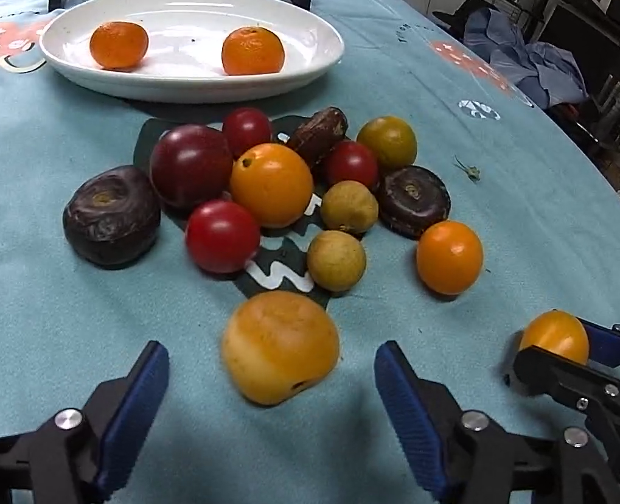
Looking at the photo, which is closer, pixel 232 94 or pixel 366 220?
pixel 366 220

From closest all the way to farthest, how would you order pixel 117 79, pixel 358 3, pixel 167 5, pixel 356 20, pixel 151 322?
pixel 151 322 < pixel 117 79 < pixel 167 5 < pixel 356 20 < pixel 358 3

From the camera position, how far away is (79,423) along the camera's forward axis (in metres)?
0.06

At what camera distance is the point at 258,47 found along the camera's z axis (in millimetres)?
225

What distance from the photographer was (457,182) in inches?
9.77

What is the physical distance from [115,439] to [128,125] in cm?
18.6

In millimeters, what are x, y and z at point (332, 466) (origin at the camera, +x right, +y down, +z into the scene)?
(10, 75, 116)

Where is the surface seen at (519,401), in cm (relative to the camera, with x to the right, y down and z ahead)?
(10.4, 7.2, 15.2)

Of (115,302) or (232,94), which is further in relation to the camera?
(232,94)

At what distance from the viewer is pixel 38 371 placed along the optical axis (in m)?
0.10

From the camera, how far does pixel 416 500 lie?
114 millimetres

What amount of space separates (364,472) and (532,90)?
1.13 metres

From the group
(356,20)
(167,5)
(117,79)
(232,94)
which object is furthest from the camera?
(356,20)

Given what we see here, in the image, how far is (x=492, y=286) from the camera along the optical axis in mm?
194

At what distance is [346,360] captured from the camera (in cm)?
14.5

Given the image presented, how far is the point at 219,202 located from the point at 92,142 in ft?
0.34

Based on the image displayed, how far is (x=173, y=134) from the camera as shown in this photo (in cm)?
15.5

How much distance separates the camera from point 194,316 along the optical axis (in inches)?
5.45

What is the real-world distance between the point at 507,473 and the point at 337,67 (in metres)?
0.35

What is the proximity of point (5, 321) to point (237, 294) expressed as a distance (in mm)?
99

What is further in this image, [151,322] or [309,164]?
[309,164]

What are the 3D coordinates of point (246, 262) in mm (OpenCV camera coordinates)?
(-26, 4, 150)

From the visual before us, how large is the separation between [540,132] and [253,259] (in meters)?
0.41
